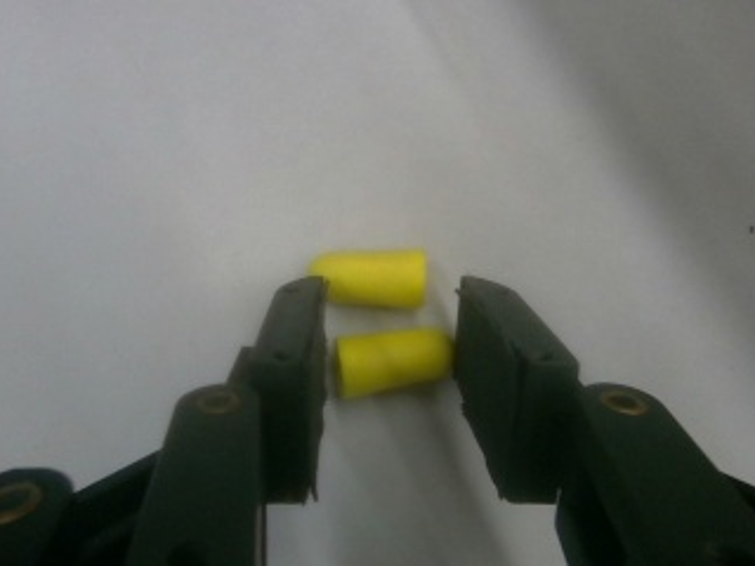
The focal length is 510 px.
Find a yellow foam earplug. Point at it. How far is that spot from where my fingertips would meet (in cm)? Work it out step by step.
Where the fingertips would meet: pixel (386, 312), depth ≈ 11.2 cm
Yellow foam earplug: pixel (390, 359), depth ≈ 10.4 cm
Ahead = object depth − fingertip depth = 10.4 − 11.2 = -0.8 cm
Right of the fingertips ≈ 0.0 cm
Down from the fingertips ≈ 0.9 cm
Total distance = √(ahead² + right² + down²) = √((-0.8)² + 0.0² + 0.9²) = 1.2 cm
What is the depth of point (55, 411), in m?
0.109
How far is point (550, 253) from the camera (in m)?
0.121
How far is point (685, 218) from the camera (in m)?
0.125
